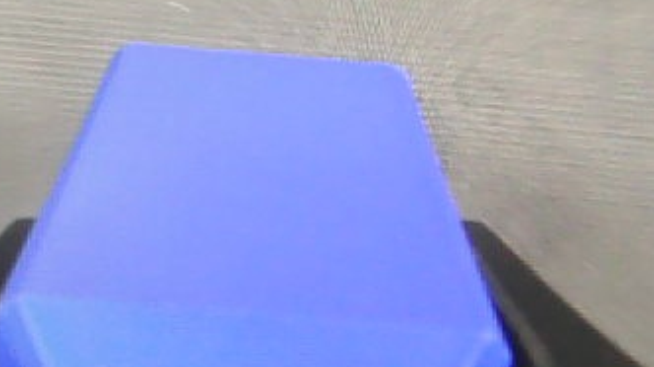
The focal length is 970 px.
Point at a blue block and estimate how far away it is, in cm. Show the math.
Pixel: (249, 356)
Opposite edges: (2, 299), (489, 299)
Size in the image = 489 - 2 = 487 px
Real size: about 4.3 cm
Depth = focal length * real size / size in the image = 970 * 4.3 / 487 = 8.6 cm
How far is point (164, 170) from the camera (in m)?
0.106
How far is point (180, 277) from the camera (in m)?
0.086
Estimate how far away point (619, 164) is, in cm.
29.5
